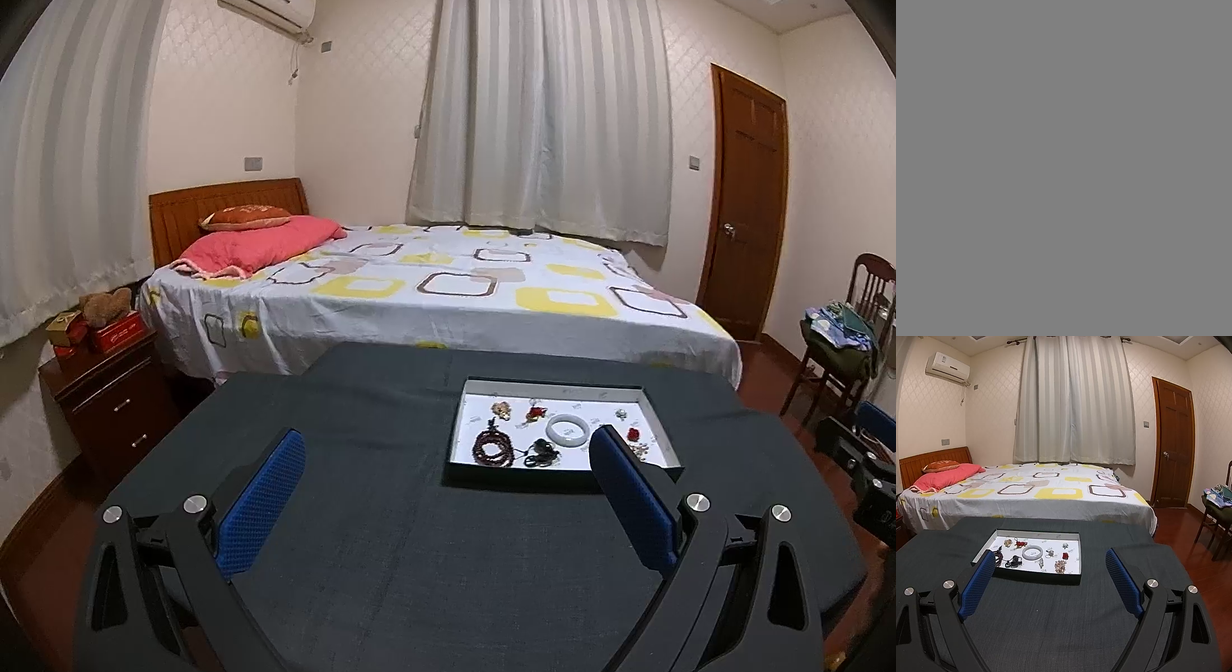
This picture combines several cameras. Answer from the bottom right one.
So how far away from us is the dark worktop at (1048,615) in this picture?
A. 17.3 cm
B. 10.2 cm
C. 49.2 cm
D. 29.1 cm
D.

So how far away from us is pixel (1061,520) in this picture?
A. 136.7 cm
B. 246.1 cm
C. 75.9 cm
C.

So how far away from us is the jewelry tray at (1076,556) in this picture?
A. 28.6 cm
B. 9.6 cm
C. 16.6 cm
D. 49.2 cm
D.

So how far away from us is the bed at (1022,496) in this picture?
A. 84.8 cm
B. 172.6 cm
A.

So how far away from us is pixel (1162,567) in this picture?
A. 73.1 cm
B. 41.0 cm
B.

